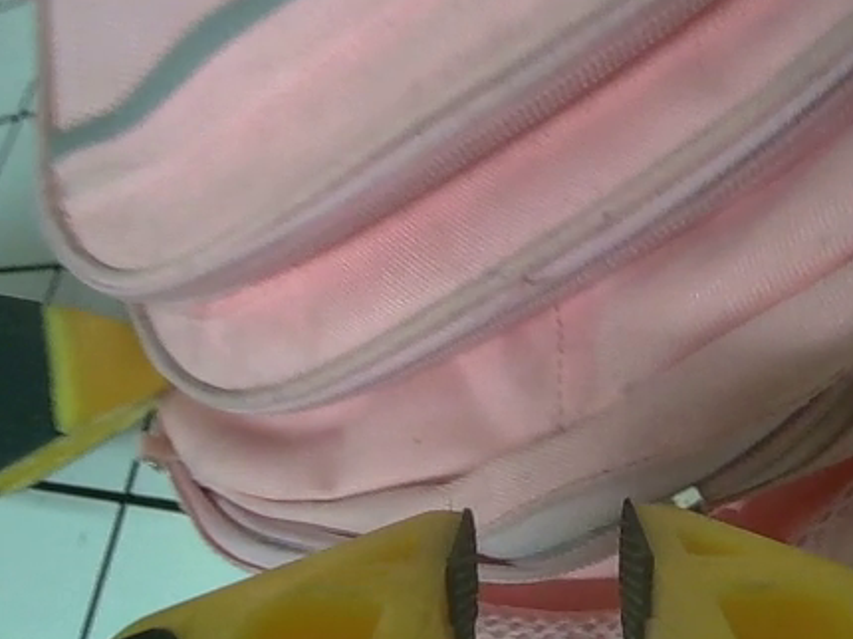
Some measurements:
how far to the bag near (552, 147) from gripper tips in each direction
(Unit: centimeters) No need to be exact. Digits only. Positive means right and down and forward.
+0, -3, +7
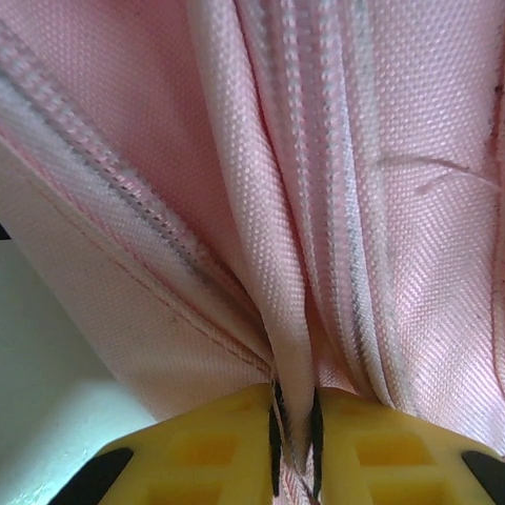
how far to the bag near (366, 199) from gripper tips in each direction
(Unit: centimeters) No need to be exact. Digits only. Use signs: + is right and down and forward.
+1, -5, +0
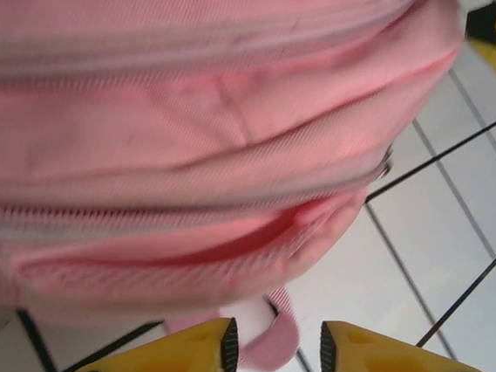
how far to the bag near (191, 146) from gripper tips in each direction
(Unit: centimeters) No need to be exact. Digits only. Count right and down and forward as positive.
-3, -4, +3
